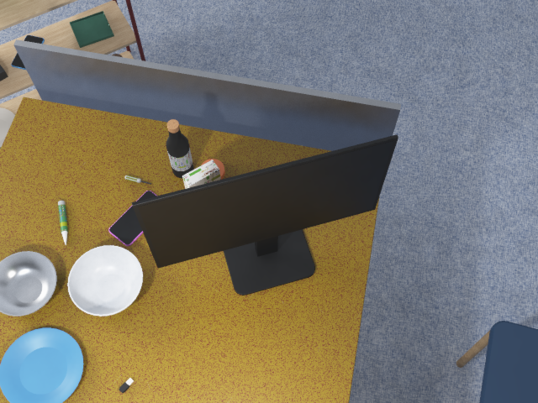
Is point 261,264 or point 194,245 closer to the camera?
point 194,245

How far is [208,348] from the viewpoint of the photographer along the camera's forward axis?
1698mm

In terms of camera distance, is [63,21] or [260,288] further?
[63,21]

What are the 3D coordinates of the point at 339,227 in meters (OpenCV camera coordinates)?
(0.190, 0.069, 1.846)

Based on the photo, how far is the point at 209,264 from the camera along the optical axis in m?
1.798

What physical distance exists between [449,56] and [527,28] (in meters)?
0.408

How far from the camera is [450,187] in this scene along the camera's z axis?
2.753 meters

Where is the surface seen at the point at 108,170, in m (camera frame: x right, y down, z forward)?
(-0.452, -0.089, 1.923)

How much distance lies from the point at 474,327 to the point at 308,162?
4.600 ft

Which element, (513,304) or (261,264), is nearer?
(261,264)

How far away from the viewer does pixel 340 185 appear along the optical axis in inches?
60.28

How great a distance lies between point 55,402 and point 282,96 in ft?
3.231

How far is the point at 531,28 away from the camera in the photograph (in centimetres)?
312.0

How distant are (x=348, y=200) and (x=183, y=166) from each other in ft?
1.613

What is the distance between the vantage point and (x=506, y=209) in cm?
271.0

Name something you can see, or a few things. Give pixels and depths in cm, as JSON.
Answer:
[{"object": "bowl", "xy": [105, 280], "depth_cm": 177.2}, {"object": "marker", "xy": [63, 220], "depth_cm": 183.4}]

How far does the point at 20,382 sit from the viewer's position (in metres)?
1.656

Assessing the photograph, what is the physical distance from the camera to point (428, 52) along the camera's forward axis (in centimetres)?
305.7
